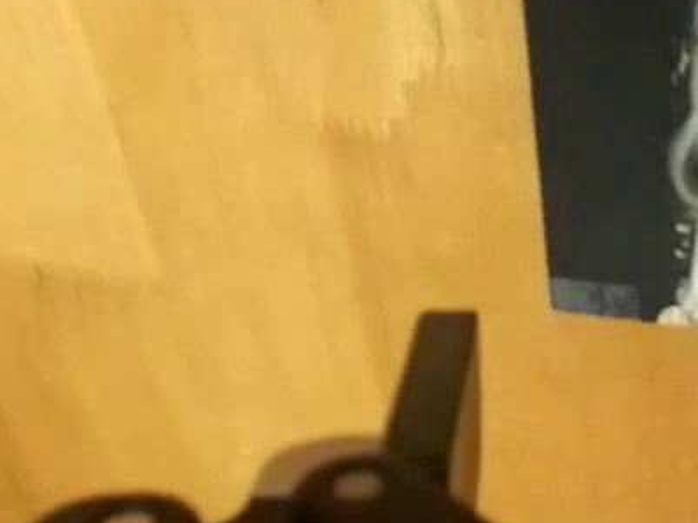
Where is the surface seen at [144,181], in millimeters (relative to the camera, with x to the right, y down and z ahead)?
(-49, -20, 333)

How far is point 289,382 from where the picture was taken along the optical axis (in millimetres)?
365

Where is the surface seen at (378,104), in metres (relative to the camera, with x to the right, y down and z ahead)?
(0.007, -0.035, 0.286)

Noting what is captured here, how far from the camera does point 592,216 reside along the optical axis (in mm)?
207

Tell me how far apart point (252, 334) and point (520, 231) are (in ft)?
0.306

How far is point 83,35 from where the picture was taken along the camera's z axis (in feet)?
1.010

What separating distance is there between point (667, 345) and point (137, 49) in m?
0.140

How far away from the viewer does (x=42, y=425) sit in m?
0.427

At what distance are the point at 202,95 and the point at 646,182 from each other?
13.6 cm

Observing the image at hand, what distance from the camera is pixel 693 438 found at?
0.316m

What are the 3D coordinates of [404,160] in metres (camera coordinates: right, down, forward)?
(0.013, -0.023, 0.293)

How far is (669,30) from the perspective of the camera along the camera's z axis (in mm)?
179

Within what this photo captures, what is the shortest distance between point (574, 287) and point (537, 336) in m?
0.097

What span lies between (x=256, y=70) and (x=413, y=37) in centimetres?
4.1

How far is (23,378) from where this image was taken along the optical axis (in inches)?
16.26

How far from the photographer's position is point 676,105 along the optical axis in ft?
0.610

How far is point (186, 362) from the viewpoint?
376 mm

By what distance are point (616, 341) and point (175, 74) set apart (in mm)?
120
